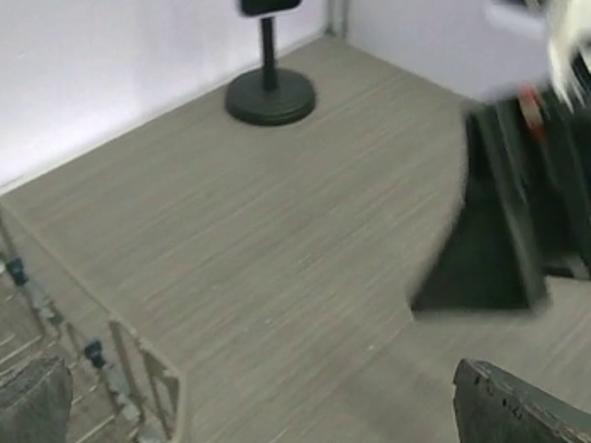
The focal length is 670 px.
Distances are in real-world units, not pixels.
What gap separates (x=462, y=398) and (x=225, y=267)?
0.487 meters

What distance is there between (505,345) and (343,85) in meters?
0.428

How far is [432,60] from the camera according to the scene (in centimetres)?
90.1

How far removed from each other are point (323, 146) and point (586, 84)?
0.438 meters

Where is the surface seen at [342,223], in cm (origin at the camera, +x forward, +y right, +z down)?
(66.3, 4.6, 0.3)

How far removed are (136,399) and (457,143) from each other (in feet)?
1.604

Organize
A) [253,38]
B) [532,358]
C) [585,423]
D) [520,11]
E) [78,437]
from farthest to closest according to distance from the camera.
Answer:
[253,38] → [532,358] → [78,437] → [520,11] → [585,423]

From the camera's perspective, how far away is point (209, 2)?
842 millimetres

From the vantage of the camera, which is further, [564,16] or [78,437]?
[78,437]

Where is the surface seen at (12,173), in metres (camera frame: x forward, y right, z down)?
(0.742, -0.315, -0.052)

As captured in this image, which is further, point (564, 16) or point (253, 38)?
point (253, 38)

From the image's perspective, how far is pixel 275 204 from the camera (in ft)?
2.253

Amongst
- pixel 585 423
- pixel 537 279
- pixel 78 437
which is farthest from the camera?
pixel 78 437

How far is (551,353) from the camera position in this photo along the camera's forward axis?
21.24 inches

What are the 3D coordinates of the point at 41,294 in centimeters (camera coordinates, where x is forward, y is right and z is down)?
(48.3, -18.7, 5.4)

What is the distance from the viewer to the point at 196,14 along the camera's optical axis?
834 mm

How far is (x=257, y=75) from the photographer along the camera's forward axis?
852mm

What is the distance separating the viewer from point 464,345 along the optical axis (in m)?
0.547

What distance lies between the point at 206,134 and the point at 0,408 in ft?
2.258

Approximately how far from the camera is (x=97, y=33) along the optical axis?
74.5cm

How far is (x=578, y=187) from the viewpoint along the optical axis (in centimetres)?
31.2

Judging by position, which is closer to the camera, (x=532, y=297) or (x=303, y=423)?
(x=532, y=297)
